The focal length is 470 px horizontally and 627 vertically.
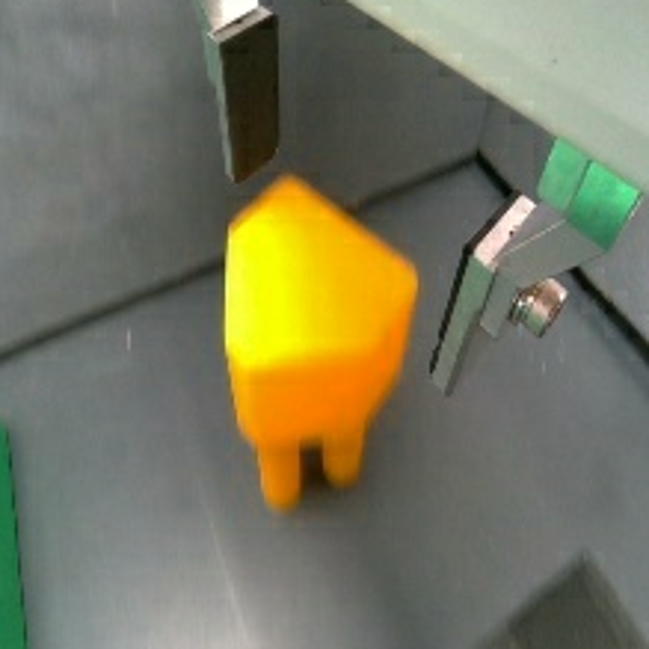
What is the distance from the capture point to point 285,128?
295mm

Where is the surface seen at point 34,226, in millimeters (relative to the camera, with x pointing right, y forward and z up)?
(-162, 253, 41)

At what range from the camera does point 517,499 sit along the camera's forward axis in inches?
9.03

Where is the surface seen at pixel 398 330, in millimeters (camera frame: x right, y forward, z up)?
(25, 160, -2)

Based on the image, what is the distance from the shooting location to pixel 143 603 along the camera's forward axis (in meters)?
0.199

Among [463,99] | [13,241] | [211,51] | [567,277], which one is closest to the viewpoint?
[211,51]

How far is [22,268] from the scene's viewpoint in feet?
0.830

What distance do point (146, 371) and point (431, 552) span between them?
16.7 cm

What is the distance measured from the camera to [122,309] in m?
0.279

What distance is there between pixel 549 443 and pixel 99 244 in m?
0.263

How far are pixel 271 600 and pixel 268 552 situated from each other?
0.016 metres

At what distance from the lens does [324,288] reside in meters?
0.156

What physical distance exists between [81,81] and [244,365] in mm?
192

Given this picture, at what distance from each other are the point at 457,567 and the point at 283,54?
23.5 cm

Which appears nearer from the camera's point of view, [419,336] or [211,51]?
[211,51]

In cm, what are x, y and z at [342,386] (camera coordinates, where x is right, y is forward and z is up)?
(0.6, 15.4, -1.6)

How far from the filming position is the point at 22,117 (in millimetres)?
246

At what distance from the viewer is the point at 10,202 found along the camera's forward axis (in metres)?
0.248

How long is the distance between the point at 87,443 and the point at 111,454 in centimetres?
1.5

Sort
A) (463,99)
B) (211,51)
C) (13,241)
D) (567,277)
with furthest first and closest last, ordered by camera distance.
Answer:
(463,99), (567,277), (13,241), (211,51)

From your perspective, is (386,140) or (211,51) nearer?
(211,51)

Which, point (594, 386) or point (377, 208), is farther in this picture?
point (377, 208)

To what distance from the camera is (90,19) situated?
0.253 metres
